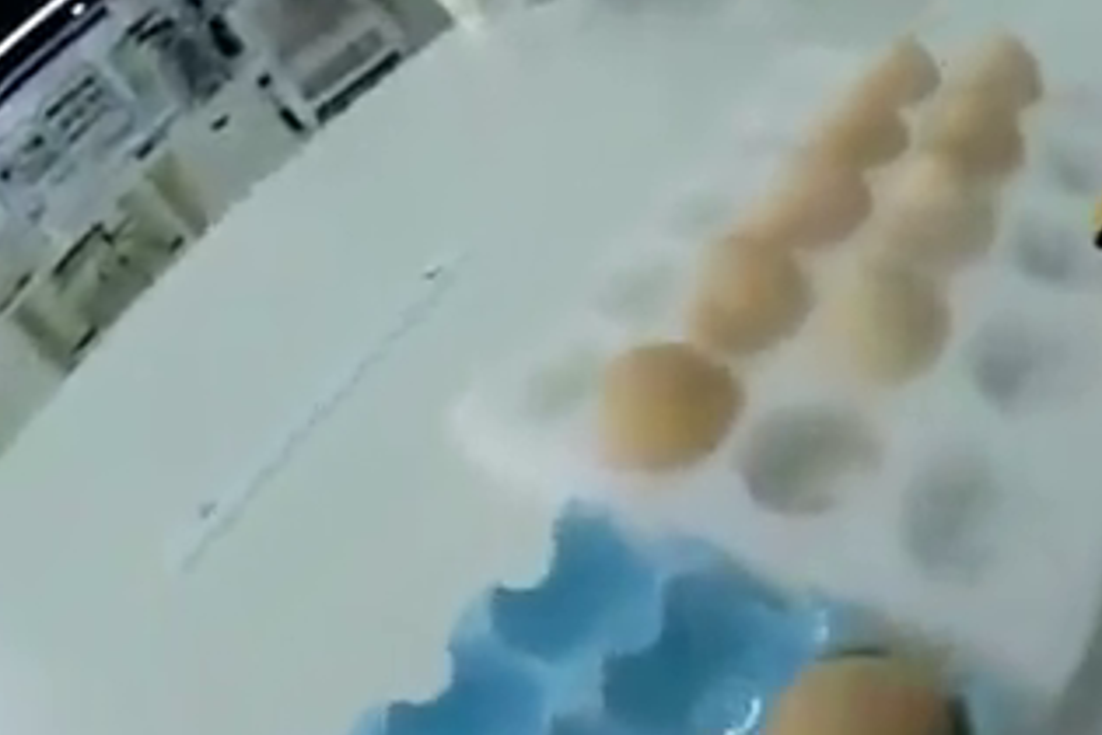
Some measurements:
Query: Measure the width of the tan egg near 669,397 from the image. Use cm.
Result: The tan egg near 669,397 has a width of 4.2 cm.
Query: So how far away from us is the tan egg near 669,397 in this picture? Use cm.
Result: The tan egg near 669,397 sits 21.3 cm from the camera.
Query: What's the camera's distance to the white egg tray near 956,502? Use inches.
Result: The estimated depth of the white egg tray near 956,502 from the camera is 6.4 in.
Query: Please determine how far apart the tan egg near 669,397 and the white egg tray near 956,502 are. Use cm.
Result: A straight line from the tan egg near 669,397 to the white egg tray near 956,502 would be 8.7 cm long.
